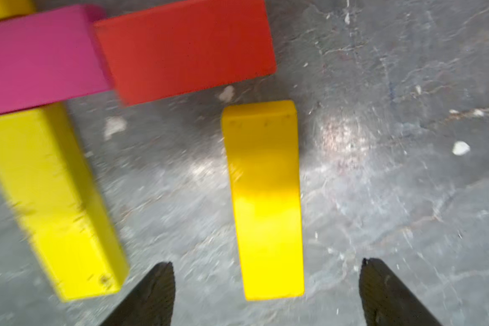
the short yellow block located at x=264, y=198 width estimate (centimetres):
2.9
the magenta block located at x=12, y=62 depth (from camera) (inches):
3.9
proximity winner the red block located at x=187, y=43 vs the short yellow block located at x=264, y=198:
red block
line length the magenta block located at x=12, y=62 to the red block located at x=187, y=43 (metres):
0.062
